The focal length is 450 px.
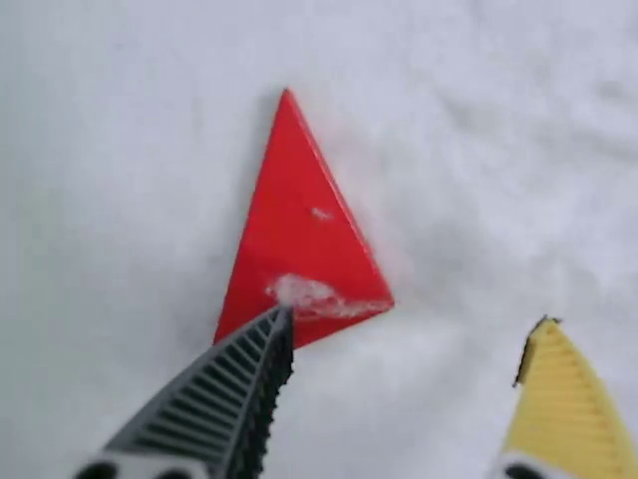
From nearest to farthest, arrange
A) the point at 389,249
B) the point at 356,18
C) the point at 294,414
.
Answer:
1. the point at 356,18
2. the point at 389,249
3. the point at 294,414

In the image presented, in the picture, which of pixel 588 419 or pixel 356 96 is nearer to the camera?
pixel 588 419

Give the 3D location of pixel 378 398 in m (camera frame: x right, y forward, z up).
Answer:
(0.020, 0.155, -0.054)

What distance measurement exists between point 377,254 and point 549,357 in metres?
0.053

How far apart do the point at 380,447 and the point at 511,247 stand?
0.085m

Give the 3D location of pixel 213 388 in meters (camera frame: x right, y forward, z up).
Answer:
(-0.022, 0.093, -0.030)

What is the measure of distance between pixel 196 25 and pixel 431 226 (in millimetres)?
84

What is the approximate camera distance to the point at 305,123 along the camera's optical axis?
4.82 inches

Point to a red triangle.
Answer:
(300, 250)

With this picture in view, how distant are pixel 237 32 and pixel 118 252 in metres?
0.075

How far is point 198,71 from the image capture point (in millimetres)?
120

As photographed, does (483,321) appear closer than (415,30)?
No

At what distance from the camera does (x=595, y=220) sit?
12.9 cm

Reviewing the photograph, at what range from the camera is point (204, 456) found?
7.9 cm

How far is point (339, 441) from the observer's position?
162 millimetres

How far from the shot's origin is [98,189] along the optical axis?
0.439 feet

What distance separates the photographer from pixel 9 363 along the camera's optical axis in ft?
0.521

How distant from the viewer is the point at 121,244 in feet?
0.459
